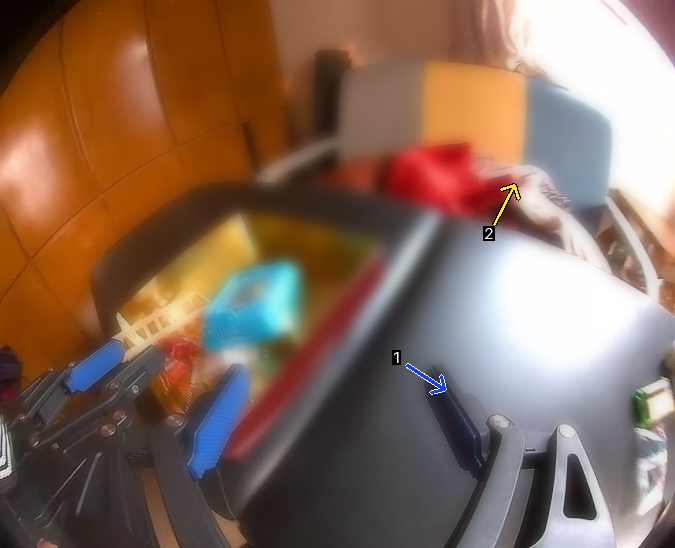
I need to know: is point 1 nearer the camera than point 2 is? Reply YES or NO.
YES.
